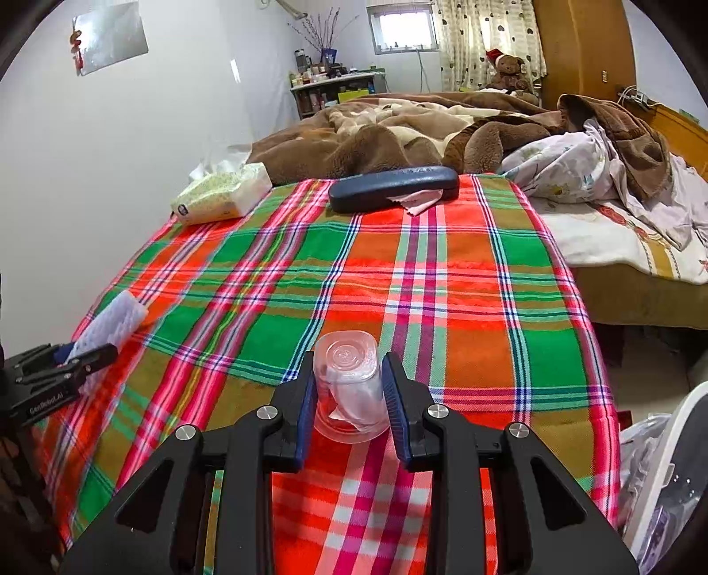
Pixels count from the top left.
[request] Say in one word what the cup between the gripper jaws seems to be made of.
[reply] Plastic
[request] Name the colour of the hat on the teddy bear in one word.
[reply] Red
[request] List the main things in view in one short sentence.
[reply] A clear cup between gripper jaws, a plaid-covered table, a tissue pack, a dark case, a bed with blankets and a teddy bear are in view.
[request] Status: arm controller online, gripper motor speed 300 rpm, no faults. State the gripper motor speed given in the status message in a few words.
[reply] 300 rpm
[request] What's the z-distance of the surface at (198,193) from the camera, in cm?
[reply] approx. 33.3cm
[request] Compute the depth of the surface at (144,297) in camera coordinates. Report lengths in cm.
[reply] approx. 25.9cm
